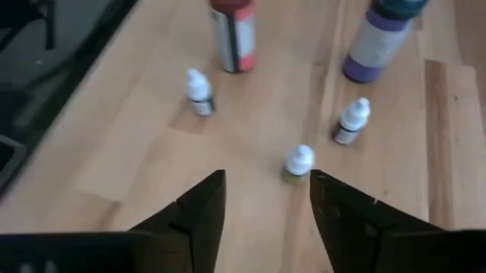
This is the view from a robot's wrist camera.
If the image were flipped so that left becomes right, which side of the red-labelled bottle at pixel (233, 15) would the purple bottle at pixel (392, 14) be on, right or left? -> left
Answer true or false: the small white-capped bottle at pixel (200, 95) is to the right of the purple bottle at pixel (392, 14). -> false
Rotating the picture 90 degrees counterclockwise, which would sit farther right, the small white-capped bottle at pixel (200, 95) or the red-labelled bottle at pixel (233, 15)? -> the small white-capped bottle
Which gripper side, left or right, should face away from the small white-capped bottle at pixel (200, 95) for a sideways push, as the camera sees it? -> right
